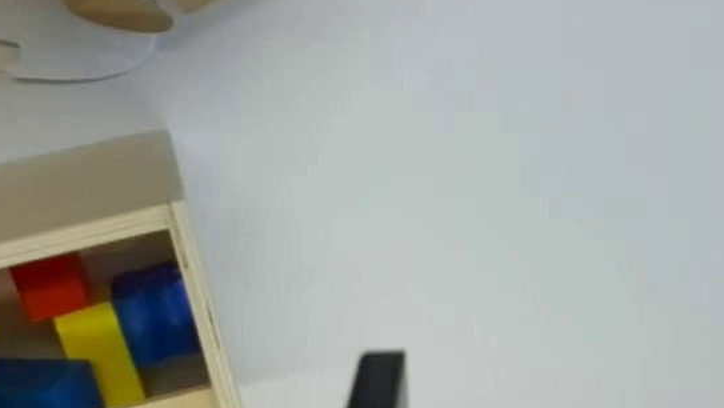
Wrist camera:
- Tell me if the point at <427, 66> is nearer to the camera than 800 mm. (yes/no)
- yes
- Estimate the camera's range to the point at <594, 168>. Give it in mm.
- Close to 606 mm.
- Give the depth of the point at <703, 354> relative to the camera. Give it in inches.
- That's 26.3 in.
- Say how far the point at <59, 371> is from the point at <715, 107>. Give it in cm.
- 41.9 cm or so.
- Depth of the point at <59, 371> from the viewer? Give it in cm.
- Looks like 48.9 cm.
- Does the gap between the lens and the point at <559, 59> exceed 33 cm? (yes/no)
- yes
